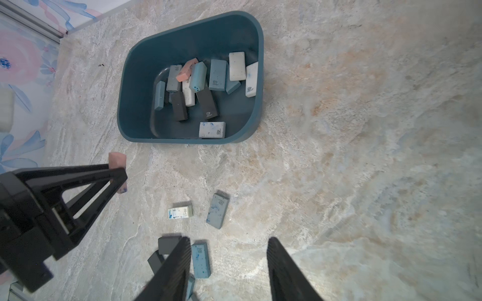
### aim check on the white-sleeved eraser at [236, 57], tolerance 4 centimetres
Nope.

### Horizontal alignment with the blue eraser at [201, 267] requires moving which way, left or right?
Left.

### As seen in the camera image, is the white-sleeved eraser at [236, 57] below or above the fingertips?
Above.

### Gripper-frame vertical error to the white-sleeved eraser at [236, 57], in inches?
3.6 inches up.

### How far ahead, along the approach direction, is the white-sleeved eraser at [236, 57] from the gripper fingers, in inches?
Roughly 9.2 inches.

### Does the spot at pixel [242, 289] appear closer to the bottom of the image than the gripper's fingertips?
Yep.

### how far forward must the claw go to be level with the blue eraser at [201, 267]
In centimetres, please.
Roughly 9.3 centimetres.

